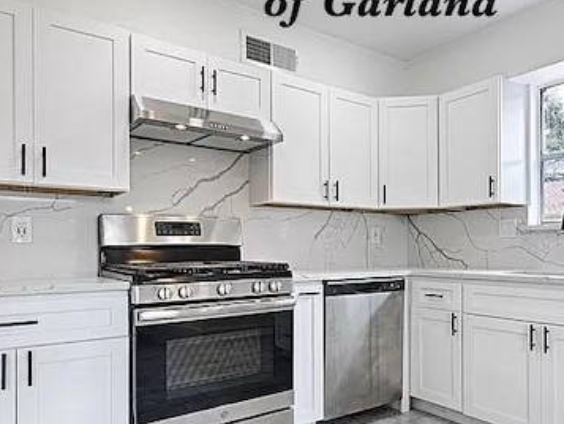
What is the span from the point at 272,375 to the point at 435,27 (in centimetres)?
256

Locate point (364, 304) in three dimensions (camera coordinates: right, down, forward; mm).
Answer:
(504, 564, 3087)

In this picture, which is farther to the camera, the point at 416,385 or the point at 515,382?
the point at 416,385

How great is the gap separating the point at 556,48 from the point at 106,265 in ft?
9.45

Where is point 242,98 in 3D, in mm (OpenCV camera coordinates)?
(-203, -623, 3064)

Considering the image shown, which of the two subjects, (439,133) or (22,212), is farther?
(439,133)

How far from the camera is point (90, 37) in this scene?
8.71 ft

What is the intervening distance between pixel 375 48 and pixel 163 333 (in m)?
2.72

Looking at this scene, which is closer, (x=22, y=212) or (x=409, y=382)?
(x=22, y=212)

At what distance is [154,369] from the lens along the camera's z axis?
2.33 metres

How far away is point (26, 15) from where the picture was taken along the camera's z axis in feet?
8.25

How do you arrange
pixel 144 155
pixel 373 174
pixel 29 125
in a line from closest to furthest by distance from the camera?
pixel 29 125
pixel 144 155
pixel 373 174

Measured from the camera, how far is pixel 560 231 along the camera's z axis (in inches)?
119

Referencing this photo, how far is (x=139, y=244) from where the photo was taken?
9.66 feet

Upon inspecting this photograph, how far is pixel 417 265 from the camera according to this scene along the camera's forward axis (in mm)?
4072

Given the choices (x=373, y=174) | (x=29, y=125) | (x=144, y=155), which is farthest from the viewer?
(x=373, y=174)

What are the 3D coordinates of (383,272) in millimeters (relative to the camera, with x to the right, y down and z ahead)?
(636, 382, 3174)

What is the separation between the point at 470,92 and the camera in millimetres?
3393

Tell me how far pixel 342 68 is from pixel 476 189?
1.35m

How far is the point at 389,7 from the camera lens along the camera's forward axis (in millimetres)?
3414

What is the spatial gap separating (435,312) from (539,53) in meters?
1.75

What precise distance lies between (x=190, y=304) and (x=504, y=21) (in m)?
2.72

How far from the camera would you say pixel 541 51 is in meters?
3.18
